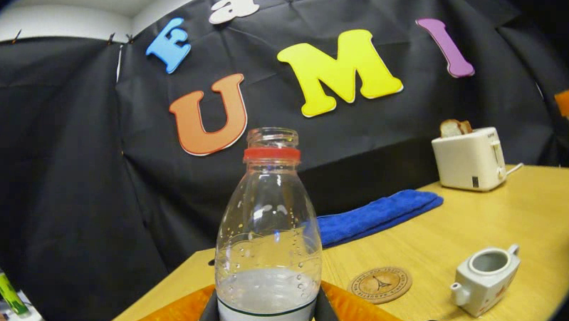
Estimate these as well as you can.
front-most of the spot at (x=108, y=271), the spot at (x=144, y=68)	the spot at (x=108, y=271)
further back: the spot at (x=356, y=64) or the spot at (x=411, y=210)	the spot at (x=356, y=64)
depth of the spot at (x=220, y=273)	97 mm
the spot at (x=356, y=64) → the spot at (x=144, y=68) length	843 mm
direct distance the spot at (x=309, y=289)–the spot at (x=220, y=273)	47 mm
